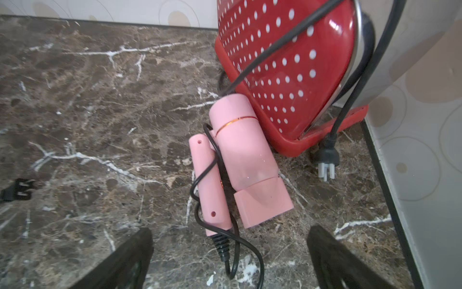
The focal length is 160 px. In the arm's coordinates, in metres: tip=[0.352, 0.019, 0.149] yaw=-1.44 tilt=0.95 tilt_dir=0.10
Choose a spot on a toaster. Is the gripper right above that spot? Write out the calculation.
Toaster: at (288, 75)
Going straight down, the gripper lands at: (226, 235)
Offset right in the picture ~ 0.060 m
Offset up in the picture ~ 0.141 m
Picture right, in the arm's axes = (cos(yaw), sin(yaw)) = (cos(-1.44), sin(-1.44)) = (0.130, -0.991)
Picture up, in the arm's axes = (-sin(yaw), cos(yaw)) = (0.991, 0.130)
Move = offset right * picture right + offset up * picture up = 0.060 * (0.130, -0.991) + 0.141 * (0.991, 0.130) = (0.148, -0.041) m
Target = tip + move = (0.352, 0.019) + (0.148, -0.041) = (0.500, -0.022) m
Distance to move = sqrt(0.148**2 + (-0.041)**2) = 0.154 m
Lined up (within 0.02 m)? 0.154 >= 0.02, so no
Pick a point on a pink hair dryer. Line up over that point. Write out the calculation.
Pink hair dryer: at (240, 150)
Going straight down, the gripper lands at: (226, 235)
Offset right in the picture ~ 0.015 m
Offset up in the picture ~ 0.089 m
Picture right, in the arm's axes = (cos(yaw), sin(yaw)) = (cos(-1.44), sin(-1.44)) = (0.130, -0.991)
Picture up, in the arm's axes = (-sin(yaw), cos(yaw)) = (0.991, 0.130)
Move = offset right * picture right + offset up * picture up = 0.015 * (0.130, -0.991) + 0.089 * (0.991, 0.130) = (0.090, -0.003) m
Target = tip + move = (0.352, 0.019) + (0.090, -0.003) = (0.442, 0.016) m
Distance to move = sqrt(0.090**2 + (-0.003)**2) = 0.090 m
Already lined up (within 0.02 m)? 0.090 >= 0.02, so no
